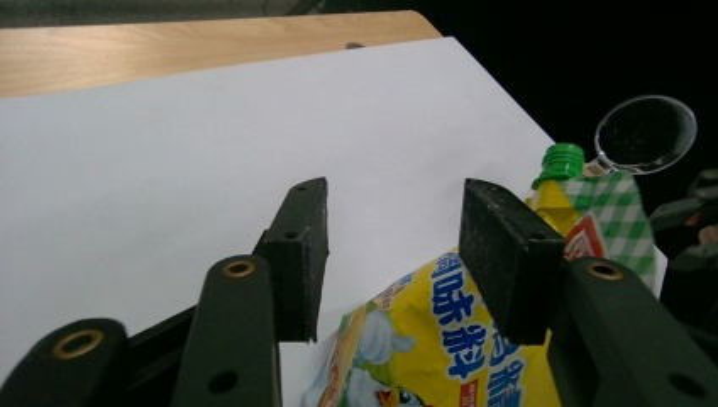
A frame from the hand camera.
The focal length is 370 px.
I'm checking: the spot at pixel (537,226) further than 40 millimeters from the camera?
Yes.
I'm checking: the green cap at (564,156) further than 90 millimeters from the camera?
Yes.
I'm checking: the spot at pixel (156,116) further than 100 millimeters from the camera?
Yes.
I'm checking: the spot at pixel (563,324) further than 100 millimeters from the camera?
No.
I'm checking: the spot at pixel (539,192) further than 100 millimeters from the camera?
Yes.
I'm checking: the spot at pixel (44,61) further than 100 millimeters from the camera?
Yes.
